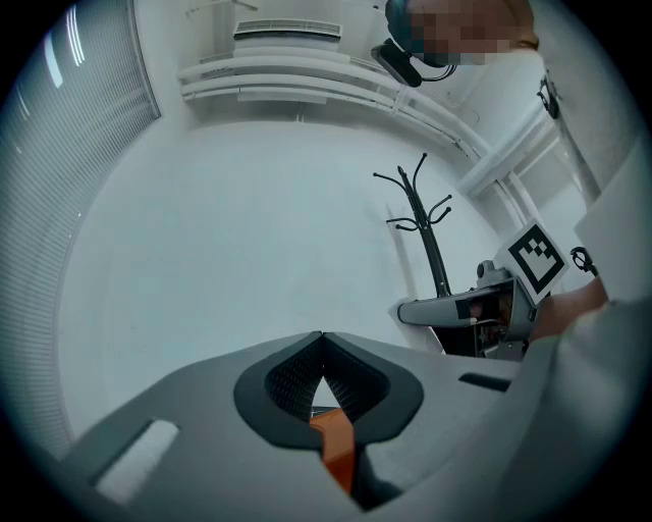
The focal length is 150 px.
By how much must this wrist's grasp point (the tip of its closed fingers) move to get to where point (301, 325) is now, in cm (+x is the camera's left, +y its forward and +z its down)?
(9.8, 44.3, 20.0)

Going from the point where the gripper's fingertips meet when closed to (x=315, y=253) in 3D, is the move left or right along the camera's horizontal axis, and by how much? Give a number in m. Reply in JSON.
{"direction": "left", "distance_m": 0.050}

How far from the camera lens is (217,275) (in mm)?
556

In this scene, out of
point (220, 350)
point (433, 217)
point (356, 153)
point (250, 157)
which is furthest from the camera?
point (356, 153)

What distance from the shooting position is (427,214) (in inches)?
37.20

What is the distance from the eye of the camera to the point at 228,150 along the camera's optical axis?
2.768ft

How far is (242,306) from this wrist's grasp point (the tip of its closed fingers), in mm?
549

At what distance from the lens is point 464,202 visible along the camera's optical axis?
1.20 m

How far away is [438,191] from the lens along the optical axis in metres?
1.12

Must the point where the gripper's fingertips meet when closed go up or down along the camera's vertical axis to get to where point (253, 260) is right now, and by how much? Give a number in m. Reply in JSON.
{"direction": "up", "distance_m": 0.049}

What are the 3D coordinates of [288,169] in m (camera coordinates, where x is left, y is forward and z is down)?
(0.219, 0.845, -0.546)

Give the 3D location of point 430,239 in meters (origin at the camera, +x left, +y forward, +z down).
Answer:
(-0.453, 0.581, -0.087)

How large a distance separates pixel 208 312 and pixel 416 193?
3.453ft

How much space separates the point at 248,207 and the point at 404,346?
99.1cm

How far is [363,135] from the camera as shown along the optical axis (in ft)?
4.03

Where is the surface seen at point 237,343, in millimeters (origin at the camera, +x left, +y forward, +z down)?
(321, 483, 310)

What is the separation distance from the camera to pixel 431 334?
0.63 m

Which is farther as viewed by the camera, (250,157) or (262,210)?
(250,157)

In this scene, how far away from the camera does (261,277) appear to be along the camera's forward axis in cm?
59.1

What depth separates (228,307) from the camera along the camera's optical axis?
523 millimetres

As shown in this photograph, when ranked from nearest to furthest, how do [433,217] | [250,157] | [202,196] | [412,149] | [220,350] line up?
[220,350] < [202,196] < [250,157] < [433,217] < [412,149]

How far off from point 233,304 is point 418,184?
4.852 ft

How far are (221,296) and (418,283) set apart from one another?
35.98 inches

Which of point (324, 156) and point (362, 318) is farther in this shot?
point (324, 156)

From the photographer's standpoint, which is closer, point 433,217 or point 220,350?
point 220,350

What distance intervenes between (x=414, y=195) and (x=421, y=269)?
39.6 cm

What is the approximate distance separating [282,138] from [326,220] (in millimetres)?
843
